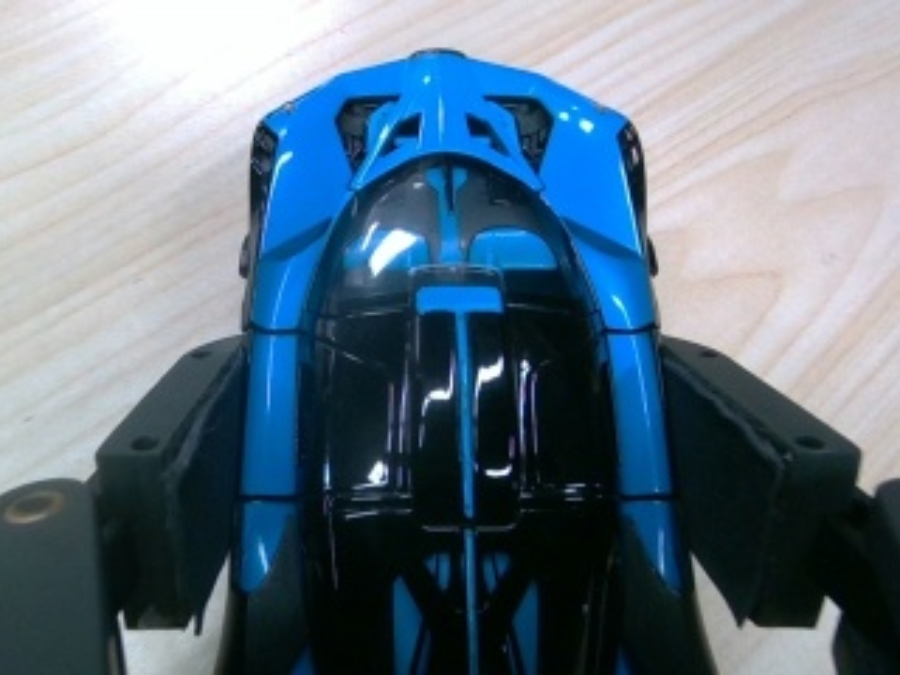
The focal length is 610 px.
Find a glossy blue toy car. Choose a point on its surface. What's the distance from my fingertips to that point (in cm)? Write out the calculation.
Where the fingertips would meet: pixel (440, 378), depth ≈ 11.4 cm
Glossy blue toy car: pixel (457, 485), depth ≈ 7.7 cm
Forward = object depth - fingertip depth = 7.7 - 11.4 = -3.7 cm
Right of the fingertips ≈ -0.1 cm
Down from the fingertips ≈ 1.1 cm
Total distance = √(forward² + right² + down²) = √((-3.7)² + (-0.1)² + 1.1²) = 3.9 cm
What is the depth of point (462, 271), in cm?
8.4
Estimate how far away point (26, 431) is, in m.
0.12
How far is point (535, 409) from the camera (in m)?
0.08
